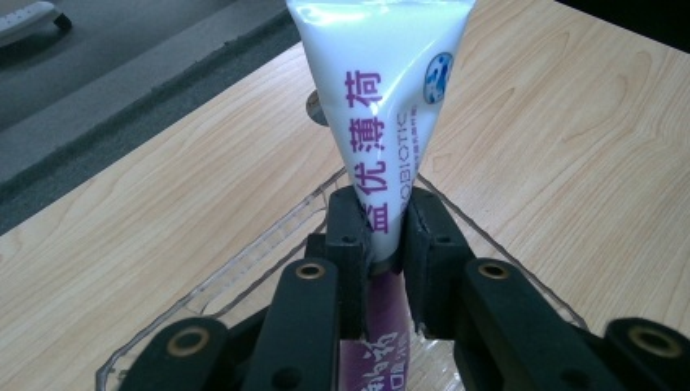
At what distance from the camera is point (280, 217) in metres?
0.242

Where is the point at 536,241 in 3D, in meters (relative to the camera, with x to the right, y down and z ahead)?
(0.124, 0.030, 0.225)

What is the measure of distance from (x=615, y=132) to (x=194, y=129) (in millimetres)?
330

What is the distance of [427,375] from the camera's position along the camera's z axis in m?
0.188

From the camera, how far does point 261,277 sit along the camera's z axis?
222 mm

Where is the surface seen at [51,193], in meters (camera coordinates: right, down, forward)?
(-0.821, -0.005, 0.981)

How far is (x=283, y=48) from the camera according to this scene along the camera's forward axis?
1268 millimetres

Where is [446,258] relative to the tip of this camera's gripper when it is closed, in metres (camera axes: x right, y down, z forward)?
(0.012, 0.007, -0.036)

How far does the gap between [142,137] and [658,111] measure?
1.179 meters

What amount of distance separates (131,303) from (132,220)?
60 millimetres

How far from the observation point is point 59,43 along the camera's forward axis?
1315 mm

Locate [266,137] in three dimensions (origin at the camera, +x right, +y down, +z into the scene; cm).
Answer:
(-6.1, -4.5, 27.9)

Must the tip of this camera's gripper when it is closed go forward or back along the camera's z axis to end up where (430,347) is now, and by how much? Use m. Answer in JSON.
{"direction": "forward", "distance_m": 0.082}

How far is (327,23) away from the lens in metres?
0.072

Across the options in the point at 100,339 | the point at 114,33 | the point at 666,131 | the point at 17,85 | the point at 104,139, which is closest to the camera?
the point at 100,339

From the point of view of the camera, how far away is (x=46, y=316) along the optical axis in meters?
0.214

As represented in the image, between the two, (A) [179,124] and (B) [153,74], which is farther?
(B) [153,74]

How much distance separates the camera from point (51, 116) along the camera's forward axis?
44.33 inches

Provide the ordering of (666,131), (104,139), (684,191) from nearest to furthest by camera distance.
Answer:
(684,191) → (666,131) → (104,139)

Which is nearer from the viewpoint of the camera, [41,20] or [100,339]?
[100,339]

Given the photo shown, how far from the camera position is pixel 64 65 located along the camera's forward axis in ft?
4.099

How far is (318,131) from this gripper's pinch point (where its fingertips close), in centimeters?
18.0

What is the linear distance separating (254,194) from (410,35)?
19.8cm

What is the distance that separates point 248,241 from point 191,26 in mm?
1392

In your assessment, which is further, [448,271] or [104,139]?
[104,139]

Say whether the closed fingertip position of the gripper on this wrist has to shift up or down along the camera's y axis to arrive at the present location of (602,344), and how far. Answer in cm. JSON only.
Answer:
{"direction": "down", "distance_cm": 1.9}

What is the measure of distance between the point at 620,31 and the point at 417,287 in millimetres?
385
